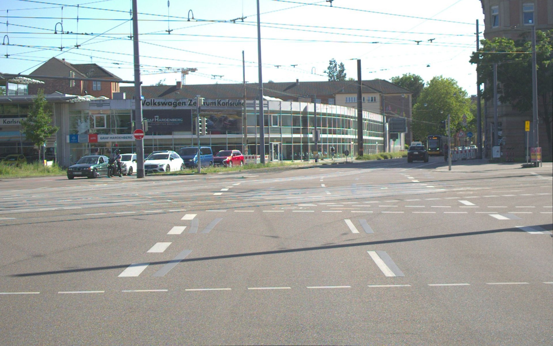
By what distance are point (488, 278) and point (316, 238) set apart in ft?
18.1

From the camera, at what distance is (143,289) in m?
11.2

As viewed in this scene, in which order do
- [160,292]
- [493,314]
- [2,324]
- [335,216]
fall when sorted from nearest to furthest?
[2,324] < [493,314] < [160,292] < [335,216]

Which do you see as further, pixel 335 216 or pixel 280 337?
pixel 335 216

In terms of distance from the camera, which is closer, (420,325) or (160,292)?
(420,325)

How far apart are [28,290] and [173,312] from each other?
99.1 inches

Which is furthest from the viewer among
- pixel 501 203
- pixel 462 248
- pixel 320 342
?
pixel 501 203

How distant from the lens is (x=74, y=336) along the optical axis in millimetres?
8346

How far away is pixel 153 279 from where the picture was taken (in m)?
12.2

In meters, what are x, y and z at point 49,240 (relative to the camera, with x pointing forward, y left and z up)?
(17.00, 3.87, -1.22)

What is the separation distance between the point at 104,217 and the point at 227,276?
31.7ft

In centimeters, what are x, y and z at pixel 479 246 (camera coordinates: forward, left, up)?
(1614, -335, -125)

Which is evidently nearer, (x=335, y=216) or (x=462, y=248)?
(x=462, y=248)

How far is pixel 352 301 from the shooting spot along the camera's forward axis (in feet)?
33.8

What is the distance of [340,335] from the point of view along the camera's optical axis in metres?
8.39

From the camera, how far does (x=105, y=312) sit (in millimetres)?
9554

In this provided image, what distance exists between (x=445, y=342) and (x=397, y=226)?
1165 centimetres

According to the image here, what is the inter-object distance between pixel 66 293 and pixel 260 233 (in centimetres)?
755

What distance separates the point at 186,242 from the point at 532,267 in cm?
601

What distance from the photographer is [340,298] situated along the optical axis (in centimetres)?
1055

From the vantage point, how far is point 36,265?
1354 centimetres

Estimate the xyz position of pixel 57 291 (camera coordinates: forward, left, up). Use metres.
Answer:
(11.07, 2.44, -1.36)

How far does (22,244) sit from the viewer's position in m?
16.4
